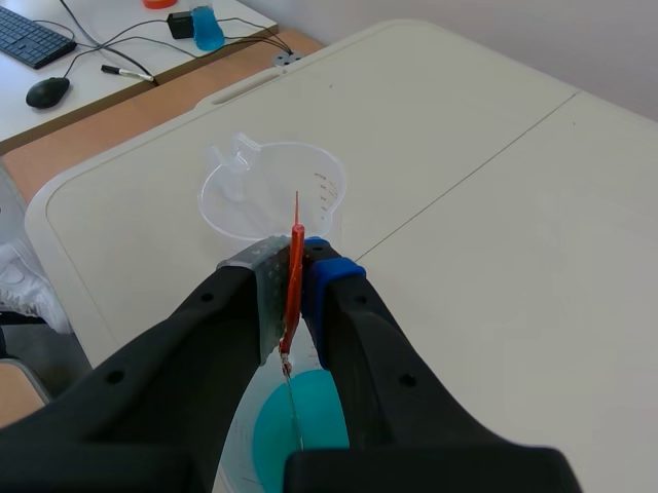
### Which is more close to camera, the surface at [324, 35] or the surface at [108, 295]?
the surface at [108, 295]

### Ranking the surface at [278, 279] and the surface at [499, 167] by distance from the camera, which comes out farther?
the surface at [499, 167]

### Judging by depth only, is the surface at [352, 136] nearer to the viewer than the surface at [290, 302]?
no

